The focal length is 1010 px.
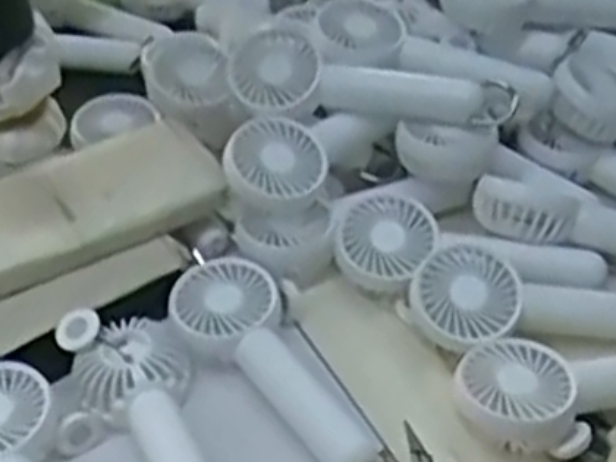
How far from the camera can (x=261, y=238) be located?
57.5 centimetres

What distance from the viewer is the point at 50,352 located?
0.51 metres

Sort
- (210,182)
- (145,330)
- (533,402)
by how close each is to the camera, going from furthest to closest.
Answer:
(210,182), (145,330), (533,402)

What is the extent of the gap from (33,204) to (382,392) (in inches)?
8.64

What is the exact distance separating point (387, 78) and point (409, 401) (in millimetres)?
190

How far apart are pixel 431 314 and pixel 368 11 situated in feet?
0.69

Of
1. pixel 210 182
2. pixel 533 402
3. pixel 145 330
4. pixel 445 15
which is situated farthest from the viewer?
pixel 445 15

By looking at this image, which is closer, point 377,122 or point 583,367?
point 583,367

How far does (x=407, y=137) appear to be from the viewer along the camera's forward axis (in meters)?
0.57

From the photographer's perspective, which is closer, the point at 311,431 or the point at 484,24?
the point at 311,431

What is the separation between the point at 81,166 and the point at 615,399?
0.32m

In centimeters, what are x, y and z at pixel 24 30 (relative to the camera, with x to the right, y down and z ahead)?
(-13.4, -9.5, 48.0)

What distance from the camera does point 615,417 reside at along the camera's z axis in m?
0.49

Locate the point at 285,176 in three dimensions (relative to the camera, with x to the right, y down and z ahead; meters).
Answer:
(-0.013, -0.031, 0.566)

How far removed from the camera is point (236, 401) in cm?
50.9

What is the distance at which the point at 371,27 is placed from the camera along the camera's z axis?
1.988ft

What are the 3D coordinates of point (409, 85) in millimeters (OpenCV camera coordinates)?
(59, -84, 579)

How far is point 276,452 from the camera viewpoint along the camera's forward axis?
0.48 meters

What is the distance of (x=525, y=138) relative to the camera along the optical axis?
0.62 meters

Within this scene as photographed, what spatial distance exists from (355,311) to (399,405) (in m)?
0.07

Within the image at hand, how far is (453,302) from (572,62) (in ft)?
0.60

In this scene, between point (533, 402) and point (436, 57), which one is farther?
point (436, 57)

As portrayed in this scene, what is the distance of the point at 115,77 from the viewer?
777 mm
